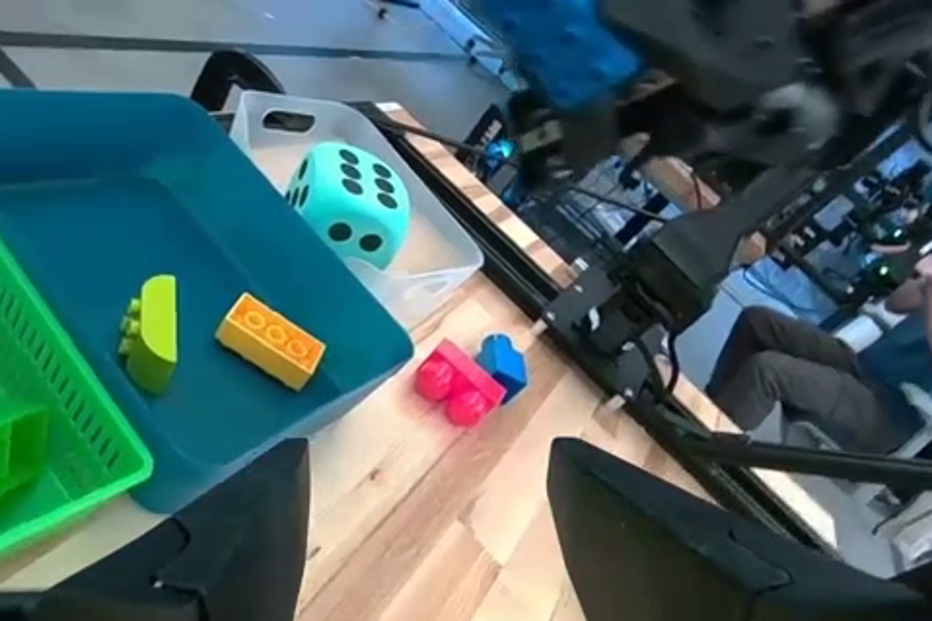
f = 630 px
1. If you slide a card upward over the picture from the bottom, which of the orange brick at (273, 333) or the cyan die at (347, 199) disappears sooner?
the orange brick
2. Would pulling the orange brick at (273, 333) to the right bring it closer to the centre of the photo?
yes
3. Is the orange brick at (273, 333) lost if only the right half of the frame is kept?
yes
